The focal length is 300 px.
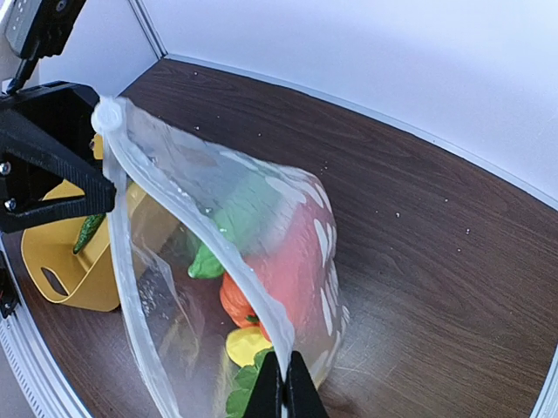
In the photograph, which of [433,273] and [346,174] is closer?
[433,273]

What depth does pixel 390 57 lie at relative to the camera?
415 millimetres

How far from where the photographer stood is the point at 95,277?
0.324 metres

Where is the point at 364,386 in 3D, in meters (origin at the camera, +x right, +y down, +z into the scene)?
(0.100, 0.220, 0.309)

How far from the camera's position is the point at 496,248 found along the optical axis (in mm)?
357

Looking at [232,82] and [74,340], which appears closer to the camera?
[74,340]

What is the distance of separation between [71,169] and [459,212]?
1.516 feet

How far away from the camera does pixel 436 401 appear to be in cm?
28.0

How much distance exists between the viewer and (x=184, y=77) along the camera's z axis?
0.676 metres

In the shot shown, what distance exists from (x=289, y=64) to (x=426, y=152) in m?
0.322

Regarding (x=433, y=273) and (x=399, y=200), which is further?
(x=399, y=200)

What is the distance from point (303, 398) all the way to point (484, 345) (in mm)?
376

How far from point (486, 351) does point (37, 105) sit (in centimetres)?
51.0

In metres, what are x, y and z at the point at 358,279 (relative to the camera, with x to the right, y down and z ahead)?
(0.100, 0.096, 0.377)

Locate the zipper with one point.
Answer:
(229,262)

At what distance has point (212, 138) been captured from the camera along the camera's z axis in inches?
21.50

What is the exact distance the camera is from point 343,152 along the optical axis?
1.576 feet

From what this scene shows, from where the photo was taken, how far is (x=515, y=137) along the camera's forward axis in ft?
1.189
